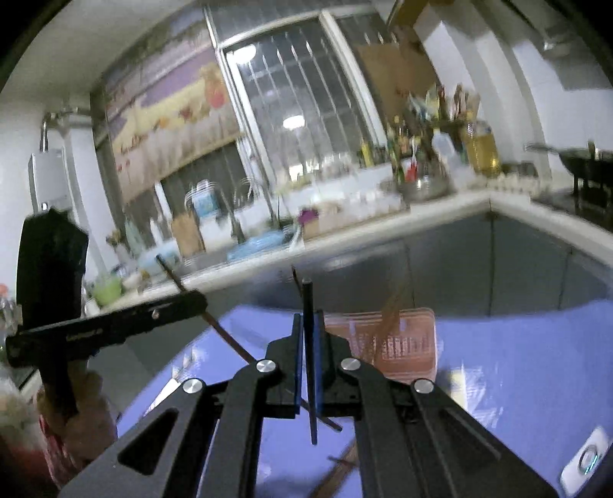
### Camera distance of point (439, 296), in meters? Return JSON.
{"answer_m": 0.775}

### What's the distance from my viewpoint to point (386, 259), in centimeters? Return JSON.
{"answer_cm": 73.4}

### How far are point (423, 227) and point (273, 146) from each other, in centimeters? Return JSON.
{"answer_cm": 103.1}

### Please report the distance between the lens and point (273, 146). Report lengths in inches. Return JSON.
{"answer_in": 51.2}

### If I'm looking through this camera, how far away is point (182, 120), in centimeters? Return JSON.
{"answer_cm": 111.4}

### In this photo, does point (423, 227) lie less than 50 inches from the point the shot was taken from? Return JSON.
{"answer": true}

